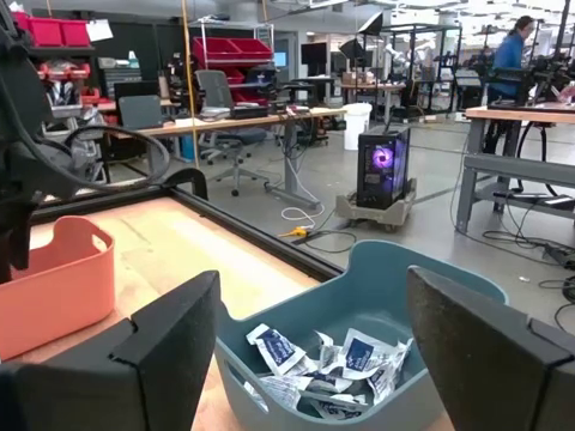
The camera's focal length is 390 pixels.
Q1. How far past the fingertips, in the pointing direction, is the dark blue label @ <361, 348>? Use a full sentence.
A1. Depth-wise, along the approach, the dark blue label @ <361, 348> lies in front of the fingers by 150 millimeters.

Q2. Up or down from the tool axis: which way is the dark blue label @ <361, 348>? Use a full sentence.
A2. In gripper coordinates, pointing straight at the dark blue label @ <361, 348> requires the gripper to move down.

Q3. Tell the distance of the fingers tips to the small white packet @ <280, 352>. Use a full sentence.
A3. Measured from the fingertips, the small white packet @ <280, 352> is 212 millimeters away.

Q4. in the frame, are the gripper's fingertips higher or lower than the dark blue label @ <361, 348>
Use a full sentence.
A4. In the frame, the gripper's fingertips appear higher than the dark blue label @ <361, 348>.

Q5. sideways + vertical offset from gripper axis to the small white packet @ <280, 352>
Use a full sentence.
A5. To line the gripper up with the small white packet @ <280, 352> in its own frame, it should move 3 millimeters to the left and 148 millimeters down.

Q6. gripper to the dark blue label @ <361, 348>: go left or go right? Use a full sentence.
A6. To bring the tool in line with the dark blue label @ <361, 348>, nudge it right.

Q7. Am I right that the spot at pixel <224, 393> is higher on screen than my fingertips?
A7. No.

